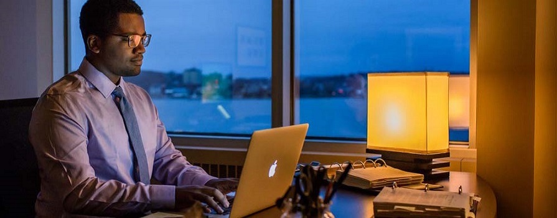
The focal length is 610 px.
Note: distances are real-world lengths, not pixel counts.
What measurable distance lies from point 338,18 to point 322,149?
0.69 m

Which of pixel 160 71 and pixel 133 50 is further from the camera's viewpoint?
pixel 160 71

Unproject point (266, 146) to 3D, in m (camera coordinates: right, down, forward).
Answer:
(-0.03, 0.09, 1.48)

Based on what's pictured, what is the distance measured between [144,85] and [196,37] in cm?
46

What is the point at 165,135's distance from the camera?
91.4 inches

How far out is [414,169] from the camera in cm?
229

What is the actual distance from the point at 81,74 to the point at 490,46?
150 cm

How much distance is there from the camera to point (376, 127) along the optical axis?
239cm

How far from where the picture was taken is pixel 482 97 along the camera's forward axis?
2367 millimetres

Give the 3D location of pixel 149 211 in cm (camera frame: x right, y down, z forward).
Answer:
(-38, 30, 176)

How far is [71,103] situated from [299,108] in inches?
62.5

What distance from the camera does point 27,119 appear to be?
2.11 metres

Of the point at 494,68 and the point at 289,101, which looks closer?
the point at 494,68

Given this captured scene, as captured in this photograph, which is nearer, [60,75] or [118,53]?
[118,53]

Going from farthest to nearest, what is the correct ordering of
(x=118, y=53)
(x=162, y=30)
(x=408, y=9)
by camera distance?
(x=162, y=30)
(x=408, y=9)
(x=118, y=53)

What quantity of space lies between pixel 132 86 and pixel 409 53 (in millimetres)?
1407

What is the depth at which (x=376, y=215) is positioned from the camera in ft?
4.87

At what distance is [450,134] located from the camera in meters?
2.87

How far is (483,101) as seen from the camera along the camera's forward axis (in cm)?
236

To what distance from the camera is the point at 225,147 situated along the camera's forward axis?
3.38m

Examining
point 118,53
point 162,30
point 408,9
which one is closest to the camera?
point 118,53

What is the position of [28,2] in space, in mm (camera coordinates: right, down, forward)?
(-1425, -609, 3471)

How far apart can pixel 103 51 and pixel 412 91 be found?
112cm
